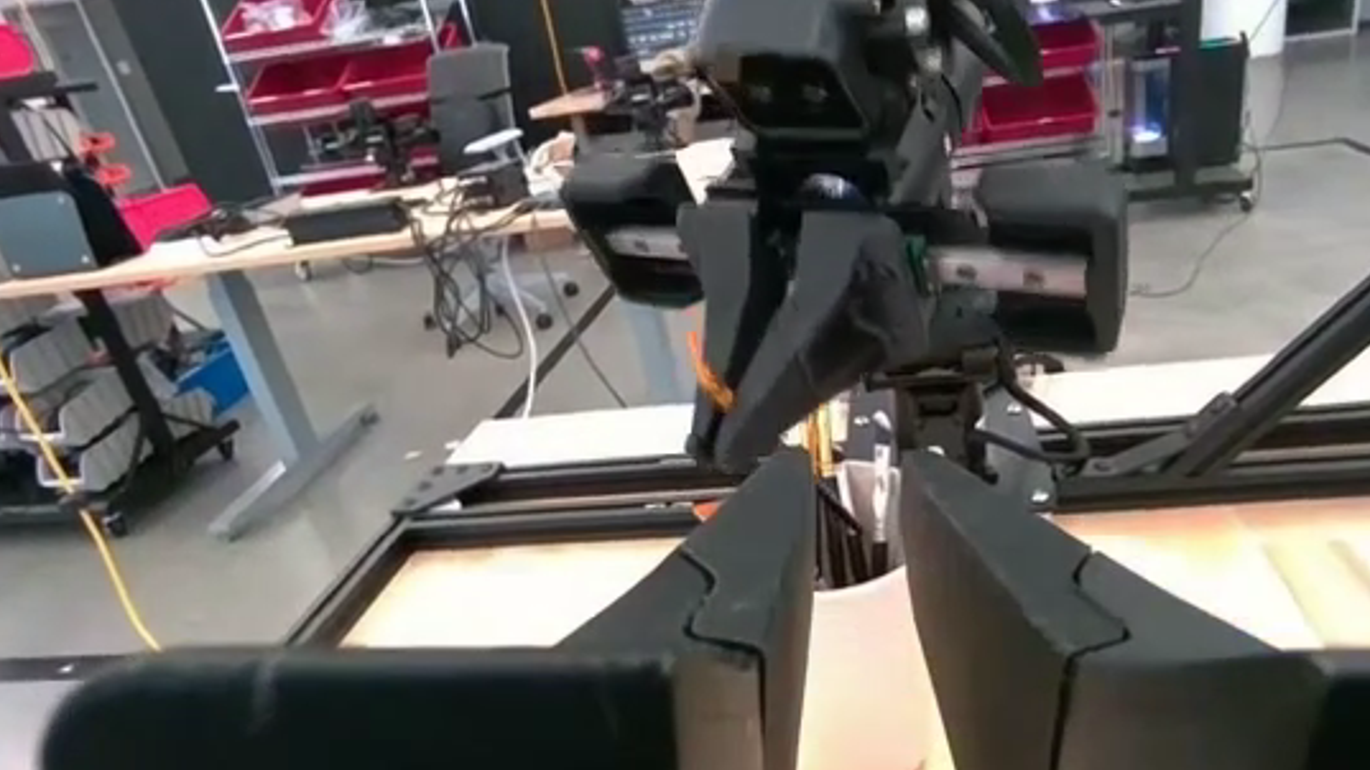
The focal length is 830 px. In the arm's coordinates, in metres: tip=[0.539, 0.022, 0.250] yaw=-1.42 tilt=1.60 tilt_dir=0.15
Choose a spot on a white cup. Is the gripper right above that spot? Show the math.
White cup: at (871, 707)
Spot straight below the gripper: below the image
Gap right in the image ~ -0.002 m
Gap up in the image ~ 0.156 m
Image right, in the arm's axes = (cos(yaw), sin(yaw)) = (cos(-1.42), sin(-1.42)) = (0.150, -0.989)
Image up, in the arm's axes = (-sin(yaw), cos(yaw)) = (0.989, 0.150)
Move = gap right * image right + gap up * image up = -0.002 * (0.150, -0.989) + 0.156 * (0.989, 0.150) = (0.154, 0.025) m
Target = tip + move = (0.539, 0.022) + (0.154, 0.025) = (0.693, 0.047) m
Distance to move = sqrt(0.154**2 + 0.025**2) = 0.156 m
Lined up (within 0.02 m)? 0.156 >= 0.02, so no
